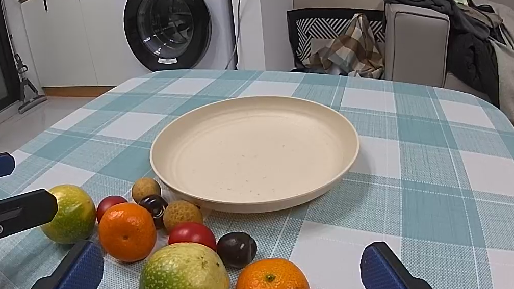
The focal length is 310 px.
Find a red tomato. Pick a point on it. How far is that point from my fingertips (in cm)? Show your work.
Where the fingertips would meet: pixel (234, 243), depth ≈ 12.9 cm
Red tomato: pixel (187, 233), depth ≈ 19.2 cm
Forward = object depth - fingertip depth = 19.2 - 12.9 = 6.3 cm
Right of the fingertips ≈ -2.9 cm
Down from the fingertips ≈ 1.2 cm
Total distance = √(forward² + right² + down²) = √(6.3² + (-2.9)² + 1.2²) = 7.0 cm
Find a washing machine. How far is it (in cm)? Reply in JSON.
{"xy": [198, 26], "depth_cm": 125.3}
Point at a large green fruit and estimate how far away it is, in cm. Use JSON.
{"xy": [184, 279], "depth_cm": 14.6}
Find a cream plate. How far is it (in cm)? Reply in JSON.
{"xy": [249, 154], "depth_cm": 31.0}
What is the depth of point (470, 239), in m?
0.185
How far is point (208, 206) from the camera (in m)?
0.233
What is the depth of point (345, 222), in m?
0.225
